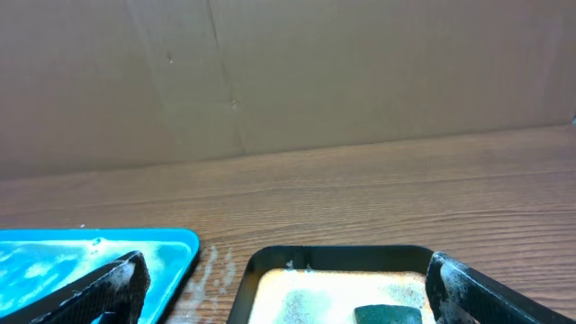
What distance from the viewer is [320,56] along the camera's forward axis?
0.55m

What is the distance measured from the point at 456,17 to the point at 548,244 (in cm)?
38.8

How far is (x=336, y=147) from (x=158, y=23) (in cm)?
42.4

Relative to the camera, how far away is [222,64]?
57.1 centimetres

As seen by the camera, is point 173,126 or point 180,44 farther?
point 173,126

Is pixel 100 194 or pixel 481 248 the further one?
pixel 100 194

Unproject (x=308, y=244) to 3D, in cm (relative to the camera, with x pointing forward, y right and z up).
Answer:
(37.2, 2.9, -10.6)

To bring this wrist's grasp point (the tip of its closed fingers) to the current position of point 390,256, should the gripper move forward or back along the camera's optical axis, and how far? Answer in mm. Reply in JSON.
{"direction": "forward", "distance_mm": 198}

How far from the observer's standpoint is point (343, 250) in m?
0.30

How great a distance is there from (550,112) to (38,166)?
116.3cm

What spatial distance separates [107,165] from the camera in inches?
27.95

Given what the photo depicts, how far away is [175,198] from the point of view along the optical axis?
1.742 ft

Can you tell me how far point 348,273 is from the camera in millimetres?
305

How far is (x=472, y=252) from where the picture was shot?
12.53 inches

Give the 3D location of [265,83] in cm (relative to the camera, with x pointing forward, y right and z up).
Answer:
(58.3, -4.0, 15.5)

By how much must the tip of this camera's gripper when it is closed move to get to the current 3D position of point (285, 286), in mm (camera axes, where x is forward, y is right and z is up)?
(205, 1, -95)

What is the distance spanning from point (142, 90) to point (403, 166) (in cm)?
53.9

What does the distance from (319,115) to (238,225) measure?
0.960ft

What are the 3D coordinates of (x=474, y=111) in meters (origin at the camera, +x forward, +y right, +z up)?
(0.576, 0.377, 0.099)

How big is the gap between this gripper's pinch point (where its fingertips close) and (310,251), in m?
0.22

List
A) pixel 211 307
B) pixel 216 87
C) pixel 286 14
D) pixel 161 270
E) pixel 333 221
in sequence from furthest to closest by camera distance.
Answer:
pixel 216 87
pixel 286 14
pixel 333 221
pixel 161 270
pixel 211 307

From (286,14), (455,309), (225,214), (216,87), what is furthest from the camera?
(216,87)

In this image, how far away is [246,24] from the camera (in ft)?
1.75

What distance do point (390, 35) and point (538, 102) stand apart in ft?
1.06

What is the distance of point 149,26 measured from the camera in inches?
21.52

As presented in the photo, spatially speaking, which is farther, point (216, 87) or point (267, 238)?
point (216, 87)

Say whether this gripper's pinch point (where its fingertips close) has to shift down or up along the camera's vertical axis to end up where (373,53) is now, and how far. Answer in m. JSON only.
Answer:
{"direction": "up", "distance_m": 0.234}
